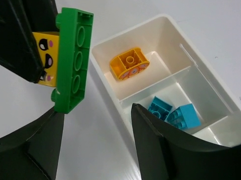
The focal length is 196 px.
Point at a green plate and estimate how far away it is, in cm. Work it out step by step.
Location: (72, 61)
Endpoints: (64, 113), (75, 9)
Size in pixels = √((75 - 64)² + (113 - 9)²) = 105 px
Physical size ≈ 6.1 cm
Distance = focal length × physical size / size in pixels = 196 × 6.1 / 105 = 11.4 cm
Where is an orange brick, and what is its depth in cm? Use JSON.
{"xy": [130, 64], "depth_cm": 32.8}
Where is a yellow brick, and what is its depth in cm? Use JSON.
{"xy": [48, 61], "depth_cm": 11.4}
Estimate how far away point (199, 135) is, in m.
0.32
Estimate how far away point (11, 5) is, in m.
0.10
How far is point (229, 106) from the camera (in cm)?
25.5
